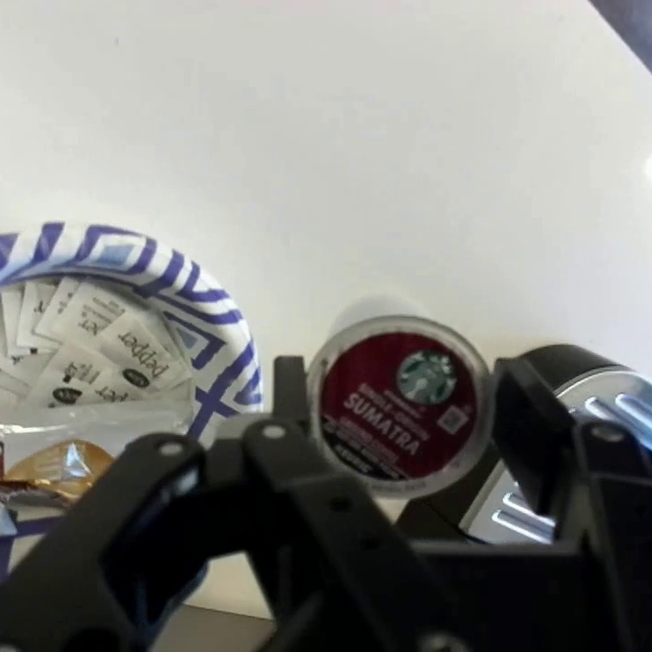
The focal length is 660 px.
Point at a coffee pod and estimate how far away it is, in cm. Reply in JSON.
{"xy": [396, 415], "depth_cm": 15.6}
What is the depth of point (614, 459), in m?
0.116
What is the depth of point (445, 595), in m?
0.076
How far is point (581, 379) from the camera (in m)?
0.348
